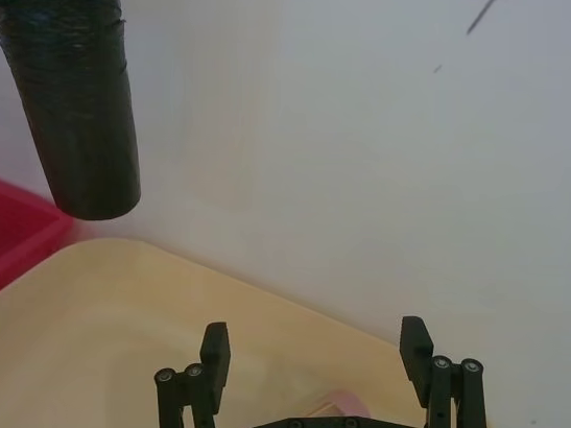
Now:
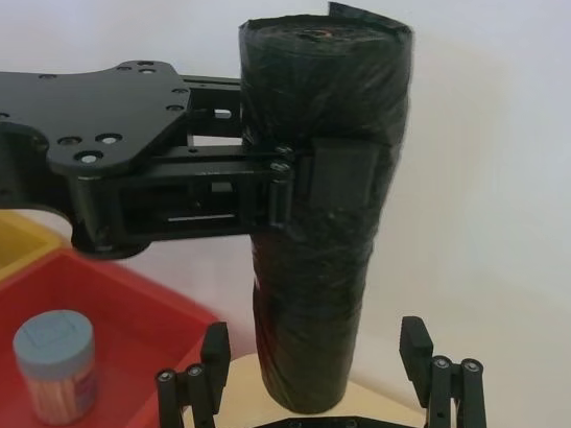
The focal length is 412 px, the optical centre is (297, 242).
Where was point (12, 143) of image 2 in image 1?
moved
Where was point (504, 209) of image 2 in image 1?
[317, 70]
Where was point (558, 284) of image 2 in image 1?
[367, 143]
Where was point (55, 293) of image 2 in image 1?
out of view
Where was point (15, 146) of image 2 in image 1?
moved
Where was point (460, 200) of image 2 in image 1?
[281, 64]
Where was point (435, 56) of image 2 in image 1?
out of view
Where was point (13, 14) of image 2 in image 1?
out of view
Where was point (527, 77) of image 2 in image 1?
out of view
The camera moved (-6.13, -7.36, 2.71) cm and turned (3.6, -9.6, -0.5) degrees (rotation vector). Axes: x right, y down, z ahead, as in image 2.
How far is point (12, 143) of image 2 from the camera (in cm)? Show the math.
Same point in image 1: it moved, so can't triangulate
Depth by eye ≈ 10.8 cm
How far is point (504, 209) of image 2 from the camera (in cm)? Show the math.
Same point in image 1: (317, 70)
Lens distortion: small
Corrected for the turn = (317, 70) rotated by (-3.6, 9.6, 0.5) degrees = (388, 97)
Parallax in x = 388 - 504 = -116 px
Pixels from centre = 388 - 297 = 91 px
Depth = (focal length * move right - pixels from centre * move ahead) / parallax = (412 * (-6.13) - 91 * 2.71) / (-116) = (-2525.56 - 246.61) / (-116) = -2772.17 / (-116) = 23.9 cm
